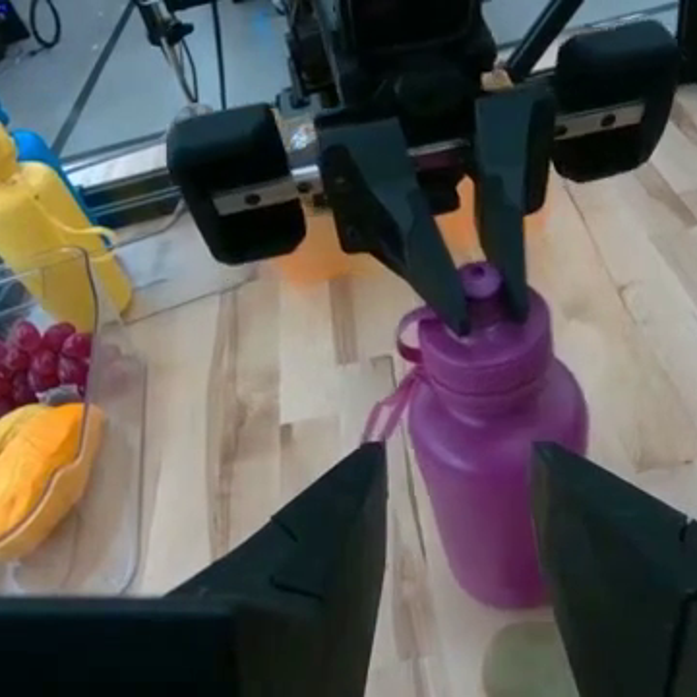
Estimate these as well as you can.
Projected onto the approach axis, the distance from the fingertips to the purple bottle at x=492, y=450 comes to 11 centimeters.
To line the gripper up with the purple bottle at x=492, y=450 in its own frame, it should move 2 centimeters right and 6 centimeters down.
